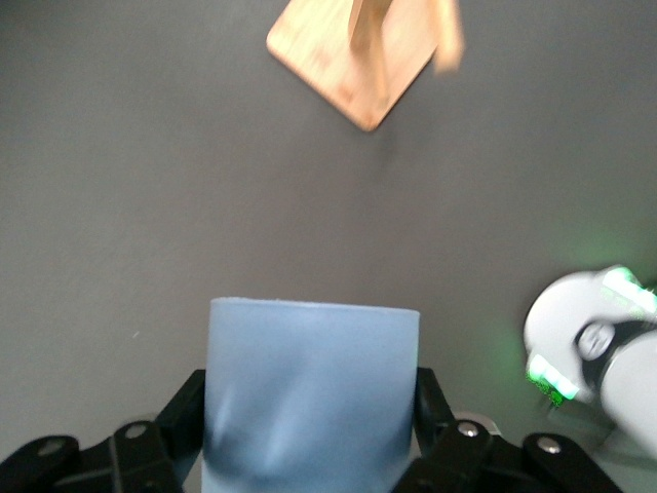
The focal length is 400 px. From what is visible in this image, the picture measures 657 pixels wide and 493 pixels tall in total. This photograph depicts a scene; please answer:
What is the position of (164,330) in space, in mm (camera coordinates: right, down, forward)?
(-230, 113, 546)

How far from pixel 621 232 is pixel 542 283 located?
0.122m

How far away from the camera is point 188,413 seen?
0.420 feet

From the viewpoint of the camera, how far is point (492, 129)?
488mm

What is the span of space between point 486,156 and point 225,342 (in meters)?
0.463

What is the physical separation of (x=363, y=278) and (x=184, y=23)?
37.4 cm

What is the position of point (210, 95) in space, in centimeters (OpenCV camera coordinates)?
(-14.2, -18.1, 46.6)

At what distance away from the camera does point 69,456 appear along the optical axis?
100 mm

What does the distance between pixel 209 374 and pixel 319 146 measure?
397 mm

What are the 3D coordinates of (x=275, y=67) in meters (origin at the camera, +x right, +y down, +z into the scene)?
(-0.065, -0.211, 0.461)

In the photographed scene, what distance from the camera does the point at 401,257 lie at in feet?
1.734

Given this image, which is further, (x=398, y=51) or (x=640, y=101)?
(x=640, y=101)

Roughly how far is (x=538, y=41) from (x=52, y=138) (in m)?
0.589

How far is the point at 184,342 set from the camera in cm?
55.1

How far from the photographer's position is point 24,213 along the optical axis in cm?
49.6

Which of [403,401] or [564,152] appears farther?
[564,152]

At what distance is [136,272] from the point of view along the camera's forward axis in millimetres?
522

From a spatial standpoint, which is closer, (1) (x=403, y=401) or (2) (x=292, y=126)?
(1) (x=403, y=401)

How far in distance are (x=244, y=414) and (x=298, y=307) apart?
0.035 metres

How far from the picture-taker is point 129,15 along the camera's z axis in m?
0.441

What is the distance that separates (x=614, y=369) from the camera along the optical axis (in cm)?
41.0

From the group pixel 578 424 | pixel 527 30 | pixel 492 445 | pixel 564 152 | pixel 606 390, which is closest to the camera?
pixel 492 445

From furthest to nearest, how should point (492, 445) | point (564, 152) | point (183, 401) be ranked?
point (564, 152) → point (183, 401) → point (492, 445)
